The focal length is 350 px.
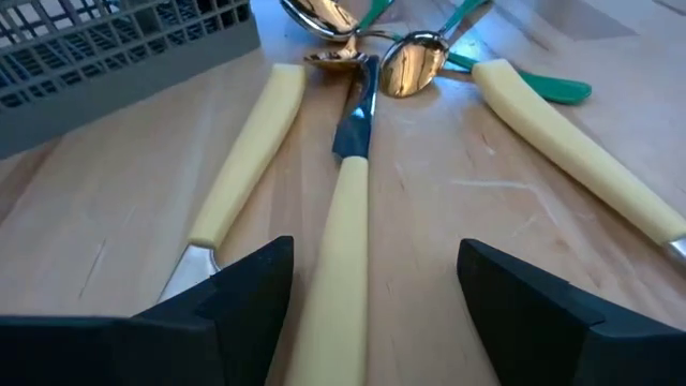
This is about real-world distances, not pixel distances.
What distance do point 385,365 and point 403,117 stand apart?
0.363 ft

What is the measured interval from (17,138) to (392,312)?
18.8cm

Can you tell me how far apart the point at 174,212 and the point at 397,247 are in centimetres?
8.2

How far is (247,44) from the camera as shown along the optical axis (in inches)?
8.49

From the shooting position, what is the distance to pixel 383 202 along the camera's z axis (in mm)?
128

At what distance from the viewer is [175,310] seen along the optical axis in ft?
0.201

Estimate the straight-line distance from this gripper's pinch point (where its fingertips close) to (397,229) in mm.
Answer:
14

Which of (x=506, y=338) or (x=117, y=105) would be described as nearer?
(x=506, y=338)

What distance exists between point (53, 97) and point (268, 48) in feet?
0.379

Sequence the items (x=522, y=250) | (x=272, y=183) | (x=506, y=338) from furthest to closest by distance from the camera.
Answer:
1. (x=272, y=183)
2. (x=522, y=250)
3. (x=506, y=338)

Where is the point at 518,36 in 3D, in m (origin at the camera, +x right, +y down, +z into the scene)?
(0.108, -0.100, 0.216)

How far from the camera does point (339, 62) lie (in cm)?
18.4

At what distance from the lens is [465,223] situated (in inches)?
4.70

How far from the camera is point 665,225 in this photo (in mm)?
109

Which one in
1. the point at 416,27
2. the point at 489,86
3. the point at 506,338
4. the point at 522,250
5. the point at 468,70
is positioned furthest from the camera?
the point at 416,27

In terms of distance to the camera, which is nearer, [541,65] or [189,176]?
[189,176]

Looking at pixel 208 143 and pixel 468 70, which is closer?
pixel 208 143

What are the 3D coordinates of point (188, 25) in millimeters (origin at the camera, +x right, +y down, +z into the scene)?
(-88, -95, 191)

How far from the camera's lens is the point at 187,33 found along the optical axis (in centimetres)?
19.6

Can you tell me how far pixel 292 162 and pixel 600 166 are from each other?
11.6 centimetres

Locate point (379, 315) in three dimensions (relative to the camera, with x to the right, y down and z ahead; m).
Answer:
(0.010, 0.034, 0.098)

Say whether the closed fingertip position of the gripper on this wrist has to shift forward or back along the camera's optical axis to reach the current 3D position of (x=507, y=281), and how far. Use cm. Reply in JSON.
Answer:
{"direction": "back", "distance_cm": 3.1}

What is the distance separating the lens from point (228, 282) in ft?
0.239

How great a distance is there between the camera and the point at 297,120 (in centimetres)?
16.5

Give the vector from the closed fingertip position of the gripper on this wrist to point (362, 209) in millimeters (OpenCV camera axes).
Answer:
(-4, -15, 9)

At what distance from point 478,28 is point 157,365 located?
0.252 metres

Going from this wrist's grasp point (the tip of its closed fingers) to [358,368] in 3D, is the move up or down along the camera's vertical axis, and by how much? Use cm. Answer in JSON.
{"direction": "down", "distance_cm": 2.3}
